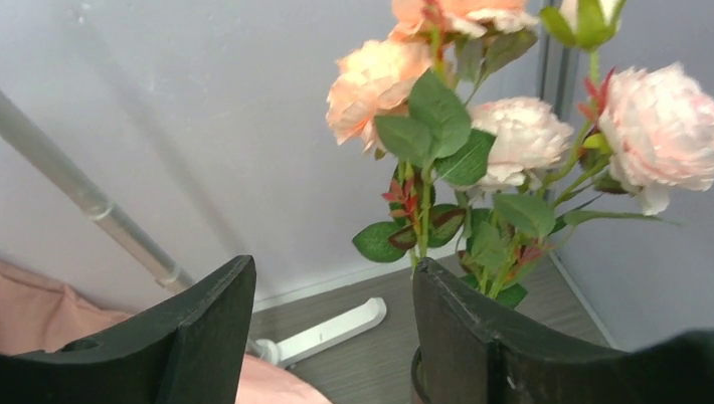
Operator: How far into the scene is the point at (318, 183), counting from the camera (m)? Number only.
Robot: 0.563
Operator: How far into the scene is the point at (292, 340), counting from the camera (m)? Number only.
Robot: 0.596
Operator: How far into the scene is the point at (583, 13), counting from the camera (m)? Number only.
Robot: 0.211
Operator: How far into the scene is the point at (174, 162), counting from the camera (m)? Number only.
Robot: 0.499
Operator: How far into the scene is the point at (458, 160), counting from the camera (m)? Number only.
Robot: 0.247
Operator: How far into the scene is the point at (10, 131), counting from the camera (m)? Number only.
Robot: 0.269
